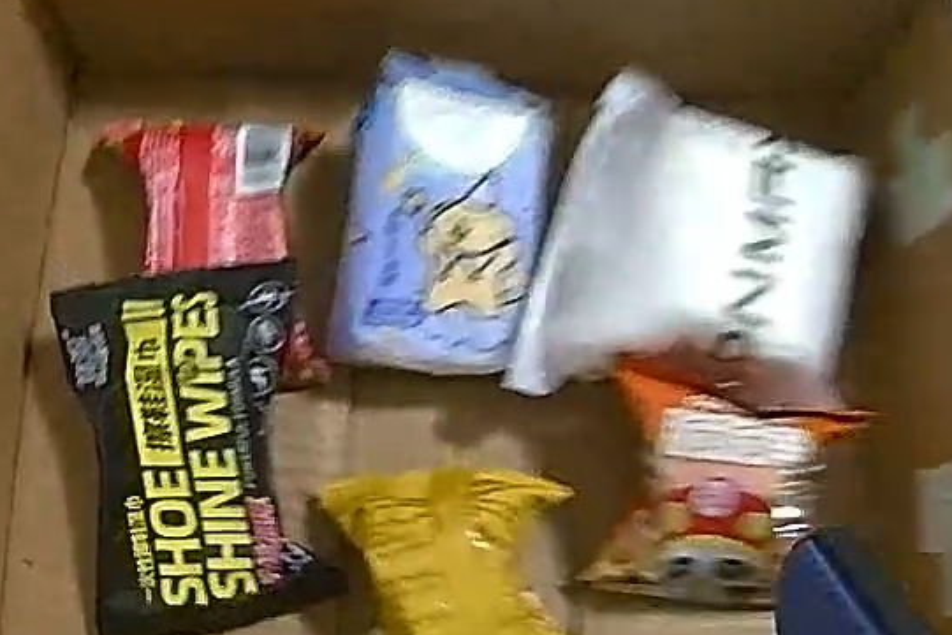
**Question:** Which side of the yellow packet @ [446, 572] is the inner side, facing the white pack @ [703, 257], in the image, right or left?
**Answer:** right

**Question:** With x increasing to the right across the image, is the x-coordinate of the white pack @ [703, 257] greater than that of the red pack @ [210, 203]?
**Answer:** yes

**Question:** Shifting the red pack @ [210, 203] which way, left or right in the camera view, would widen the horizontal gap between it and the yellow packet @ [446, 572]?
**Answer:** left

